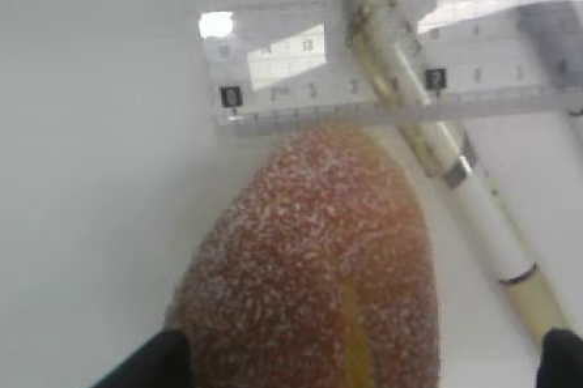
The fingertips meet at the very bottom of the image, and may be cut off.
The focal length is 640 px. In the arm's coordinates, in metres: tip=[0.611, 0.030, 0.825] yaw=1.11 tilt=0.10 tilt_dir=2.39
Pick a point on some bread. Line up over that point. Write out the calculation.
Bread: pixel (315, 349)
Where the gripper would land: (366, 378)
Gap right in the picture ≈ -0.009 m
Gap up in the picture ≈ 0.009 m
Picture right, in the arm's axes = (cos(yaw), sin(yaw)) = (cos(1.11), sin(1.11)) = (0.445, 0.896)
Picture up, in the arm's axes = (-sin(yaw), cos(yaw)) = (-0.896, 0.445)
Move = gap right × picture right + gap up × picture up = -0.009 × (0.445, 0.896) + 0.009 × (-0.896, 0.445) = (-0.012, -0.004) m
New position = tip + move = (0.611, 0.030) + (-0.012, -0.004) = (0.599, 0.026) m
Distance to move = √((-0.012)² + (-0.004)²) = 0.013 m
Lined up before moving (within 0.02 m)? 0.013 < 0.02, so yes
